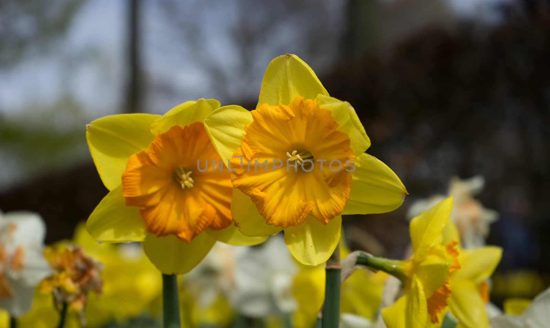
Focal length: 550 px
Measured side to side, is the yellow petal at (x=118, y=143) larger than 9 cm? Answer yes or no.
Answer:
No.
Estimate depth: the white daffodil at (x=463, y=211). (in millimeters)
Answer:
~494 mm.
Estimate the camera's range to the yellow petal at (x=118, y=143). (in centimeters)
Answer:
~28.2 cm.
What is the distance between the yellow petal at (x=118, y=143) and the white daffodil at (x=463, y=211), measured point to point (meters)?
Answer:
~0.331 m.
